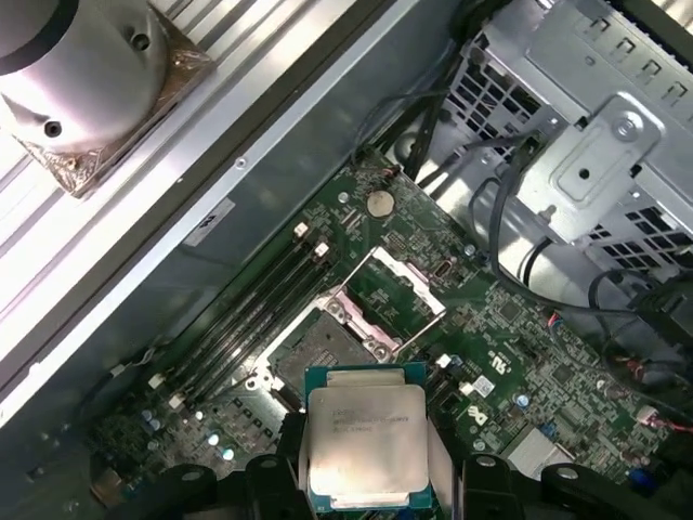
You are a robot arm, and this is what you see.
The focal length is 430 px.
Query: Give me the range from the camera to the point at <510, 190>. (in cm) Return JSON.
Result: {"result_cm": 25.0}
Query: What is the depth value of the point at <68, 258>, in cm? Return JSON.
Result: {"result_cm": 34.7}
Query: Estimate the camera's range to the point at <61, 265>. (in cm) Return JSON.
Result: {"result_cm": 34.6}
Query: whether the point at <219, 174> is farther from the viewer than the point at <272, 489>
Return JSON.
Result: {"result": true}
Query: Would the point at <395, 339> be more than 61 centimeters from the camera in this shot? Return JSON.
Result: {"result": false}
